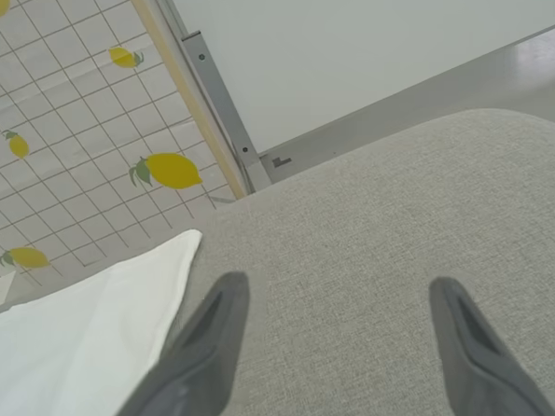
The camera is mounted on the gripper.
measured depth of the surface at column 72, row 271: 0.924m.
distance between the surface at column 72, row 271 and the surface at column 50, row 379: 0.669m.
the surface at column 521, row 85 rearward offset from the surface at column 553, row 218: 0.763m.
